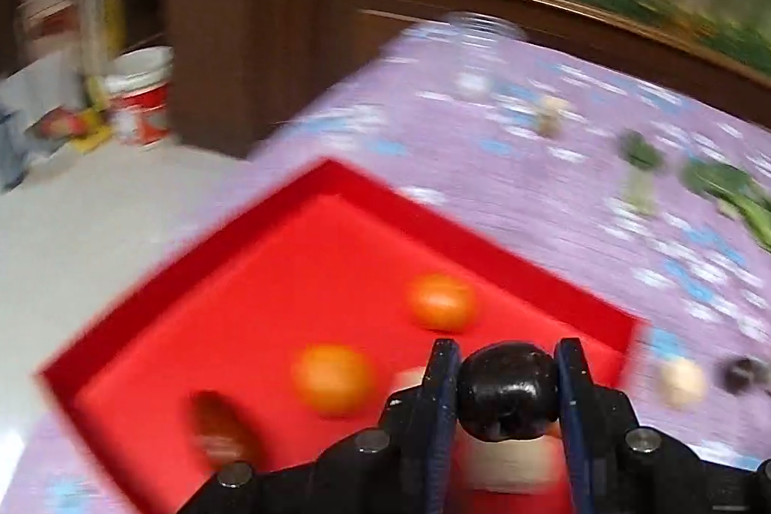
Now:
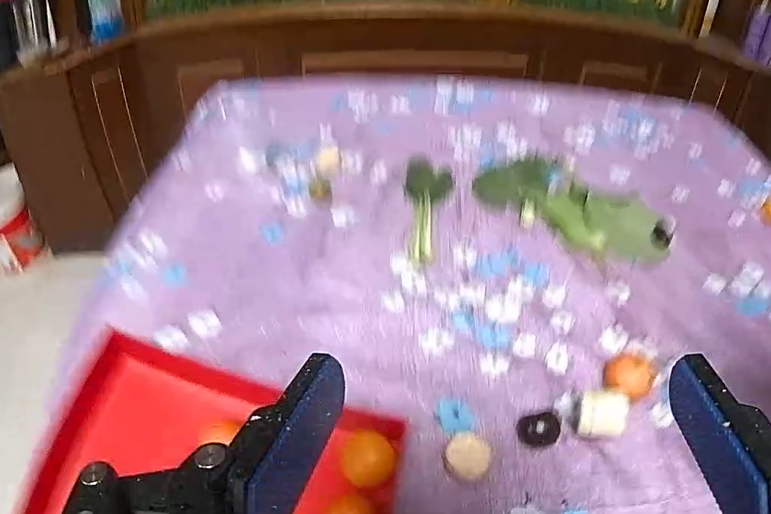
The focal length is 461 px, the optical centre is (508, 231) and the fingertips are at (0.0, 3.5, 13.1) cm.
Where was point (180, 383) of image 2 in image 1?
[389, 233]
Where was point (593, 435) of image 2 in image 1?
out of view
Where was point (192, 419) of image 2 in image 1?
[397, 269]
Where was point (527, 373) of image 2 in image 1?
[727, 329]
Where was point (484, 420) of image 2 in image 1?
[689, 355]
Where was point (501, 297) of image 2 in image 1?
[705, 263]
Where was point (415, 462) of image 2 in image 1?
[634, 368]
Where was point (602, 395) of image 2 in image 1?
out of view
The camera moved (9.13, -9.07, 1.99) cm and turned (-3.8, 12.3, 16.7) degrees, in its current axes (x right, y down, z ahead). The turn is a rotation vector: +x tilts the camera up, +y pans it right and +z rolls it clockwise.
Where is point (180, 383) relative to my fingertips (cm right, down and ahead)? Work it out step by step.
In image 1: (389, 233)
Lens distortion: too large to triangulate
Depth: about 25.0 cm
Right of the camera: about -23.0 cm
Down from the camera: about 10.6 cm
Offset = (right, down, depth) - fingertips = (-23.0, 10.6, 25.0) - (0.0, 3.5, 13.1) = (-23.0, 7.1, 11.9) cm
Would closing now pinch that exact spot? no
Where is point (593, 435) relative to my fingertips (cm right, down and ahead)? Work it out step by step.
In image 1: out of view, so can't triangulate
Depth: about 27.6 cm
Right of the camera: about 5.5 cm
Down from the camera: about 13.3 cm
Offset = (right, down, depth) - fingertips = (5.5, 13.3, 27.6) - (0.0, 3.5, 13.1) = (5.5, 9.8, 14.5) cm
Would closing now pinch that exact spot? no
